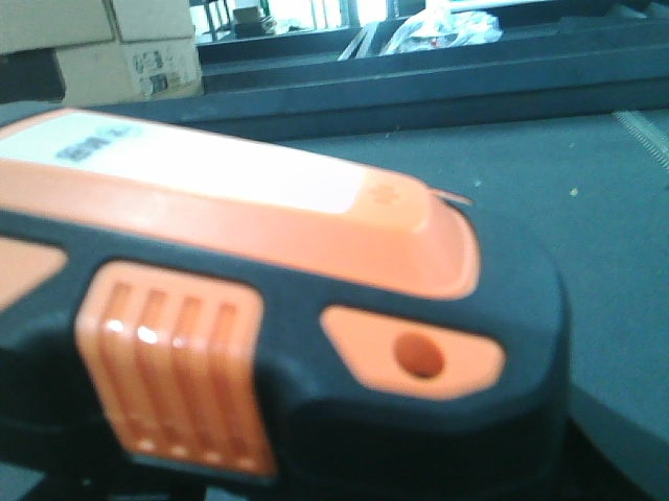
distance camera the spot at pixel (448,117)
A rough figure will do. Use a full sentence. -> The spot at pixel (448,117) appears at a camera distance of 71 cm.
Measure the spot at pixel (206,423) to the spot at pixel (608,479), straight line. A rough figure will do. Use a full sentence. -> The distance separating the spot at pixel (206,423) and the spot at pixel (608,479) is roughly 6 cm.
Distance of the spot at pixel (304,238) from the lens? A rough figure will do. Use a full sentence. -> In camera coordinates, the spot at pixel (304,238) has a depth of 7 cm.
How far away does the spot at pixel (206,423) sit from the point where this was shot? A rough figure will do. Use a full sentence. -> The spot at pixel (206,423) appears at a camera distance of 7 cm.
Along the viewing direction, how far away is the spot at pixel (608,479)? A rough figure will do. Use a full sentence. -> Looking through the camera, the spot at pixel (608,479) is about 7 cm away.
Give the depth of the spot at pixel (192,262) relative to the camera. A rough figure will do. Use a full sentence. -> The spot at pixel (192,262) is at a depth of 7 cm.
